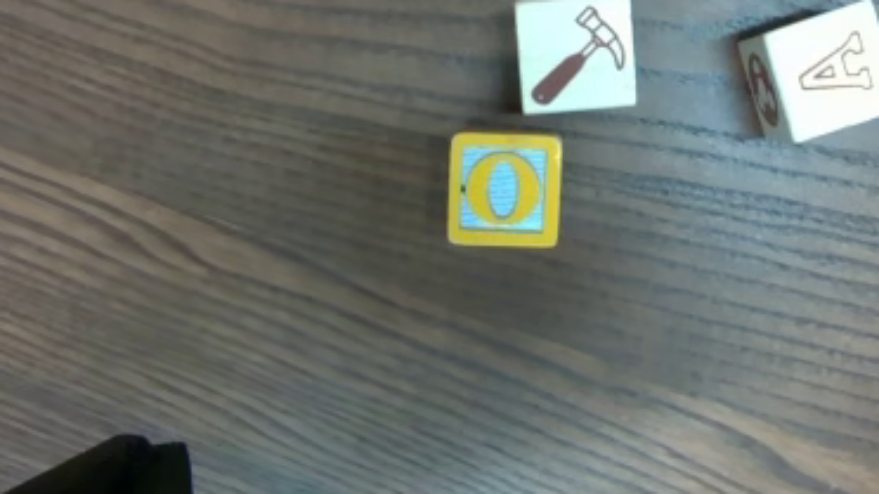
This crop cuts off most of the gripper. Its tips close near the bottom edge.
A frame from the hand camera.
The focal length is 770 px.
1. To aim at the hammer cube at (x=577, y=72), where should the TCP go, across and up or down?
1.0 cm right and 1.7 cm up should do it.
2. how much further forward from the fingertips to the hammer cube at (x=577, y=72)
Close to 12.6 cm.
